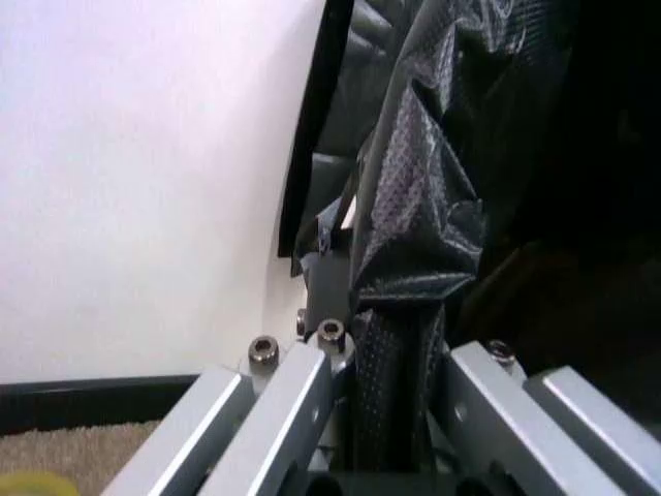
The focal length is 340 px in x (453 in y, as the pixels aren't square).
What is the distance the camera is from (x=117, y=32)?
28.5 centimetres

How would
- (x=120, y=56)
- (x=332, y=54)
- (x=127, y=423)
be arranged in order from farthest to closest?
(x=127, y=423) → (x=332, y=54) → (x=120, y=56)

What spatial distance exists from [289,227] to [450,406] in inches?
12.91

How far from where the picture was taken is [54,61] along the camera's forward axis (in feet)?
0.893

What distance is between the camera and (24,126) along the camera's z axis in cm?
27.7

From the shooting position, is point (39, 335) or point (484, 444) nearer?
point (484, 444)

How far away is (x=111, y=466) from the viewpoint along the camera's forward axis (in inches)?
14.67

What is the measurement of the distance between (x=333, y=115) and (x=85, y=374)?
0.354m

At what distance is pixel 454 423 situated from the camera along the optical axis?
8.6 cm

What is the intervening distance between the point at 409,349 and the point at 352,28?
0.993 feet

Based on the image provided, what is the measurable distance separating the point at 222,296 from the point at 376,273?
1.210ft

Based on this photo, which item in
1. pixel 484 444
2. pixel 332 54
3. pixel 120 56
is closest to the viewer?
pixel 484 444

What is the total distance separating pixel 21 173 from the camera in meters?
0.287

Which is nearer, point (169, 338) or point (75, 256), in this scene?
point (75, 256)

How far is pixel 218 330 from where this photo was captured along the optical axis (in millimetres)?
440

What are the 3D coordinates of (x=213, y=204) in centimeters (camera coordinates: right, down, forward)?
(-13.1, -3.9, 37.9)

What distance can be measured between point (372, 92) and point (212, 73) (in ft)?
0.571

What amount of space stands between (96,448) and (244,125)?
1.061 ft

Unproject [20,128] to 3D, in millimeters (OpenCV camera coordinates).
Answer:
(-258, -76, 276)

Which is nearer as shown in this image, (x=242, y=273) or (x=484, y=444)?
(x=484, y=444)

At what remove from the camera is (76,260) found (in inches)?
13.04

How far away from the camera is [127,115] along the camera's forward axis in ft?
1.016

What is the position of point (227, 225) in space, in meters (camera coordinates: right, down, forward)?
(-0.120, -0.022, 0.396)
